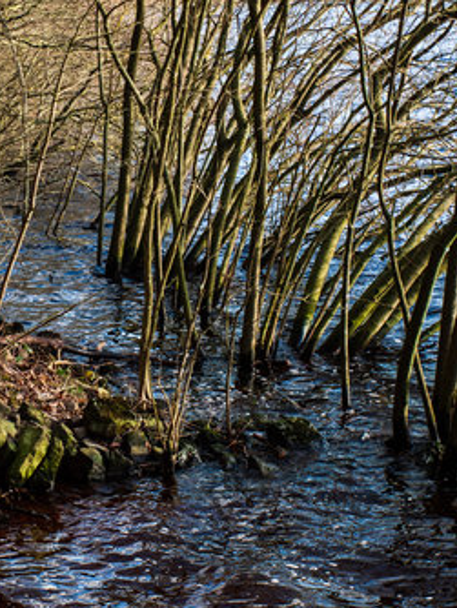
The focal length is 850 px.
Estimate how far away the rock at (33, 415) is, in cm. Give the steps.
Opposite edges: (18, 411), (51, 419)
Physical size ≈ 25.9 cm
Size in the image = √((51 - 18)² + (419 - 411)²) = 34 px
Depth = focal length × physical size / size in the image = 850 × 25.9 / 34 = 647.5 cm
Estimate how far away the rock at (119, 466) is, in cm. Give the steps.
Opposite edges: (115, 449), (115, 480)
Physical size ≈ 23.7 cm
Size in the image = 480 - 449 = 31 px
Depth = focal length × physical size / size in the image = 850 × 23.7 / 31 = 649.8 cm
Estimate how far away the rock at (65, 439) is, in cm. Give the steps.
Opposite edges: (54, 421), (76, 452)
Physical size ≈ 28.8 cm
Size in the image = √((76 - 54)² + (452 - 421)²) = 38 px
Depth = focal length × physical size / size in the image = 850 × 28.8 / 38 = 644.2 cm
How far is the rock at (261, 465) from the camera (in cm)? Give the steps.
Opposite edges: (245, 456), (273, 474)
Physical size ≈ 25.7 cm
Size in the image = √((273 - 245)² + (474 - 456)²) = 33 px
Depth = focal length × physical size / size in the image = 850 × 25.7 / 33 = 662.0 cm
